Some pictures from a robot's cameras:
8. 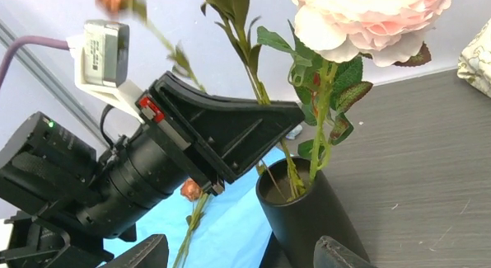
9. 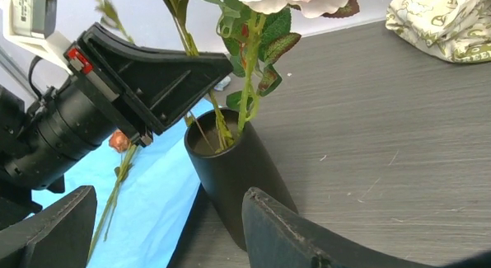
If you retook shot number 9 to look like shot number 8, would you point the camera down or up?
up
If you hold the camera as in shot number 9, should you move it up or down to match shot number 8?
up
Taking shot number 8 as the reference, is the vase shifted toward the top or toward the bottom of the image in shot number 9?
toward the top
